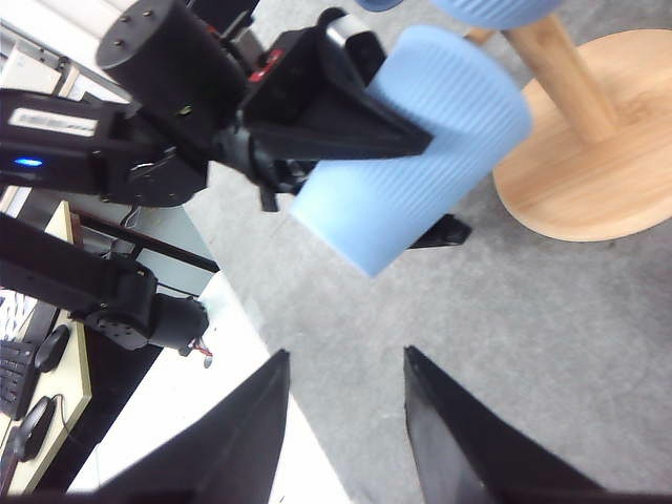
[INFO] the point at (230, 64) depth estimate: 24cm
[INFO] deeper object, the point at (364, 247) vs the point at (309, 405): the point at (309, 405)
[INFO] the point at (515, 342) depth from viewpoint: 31cm
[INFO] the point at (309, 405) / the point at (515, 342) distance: 20cm
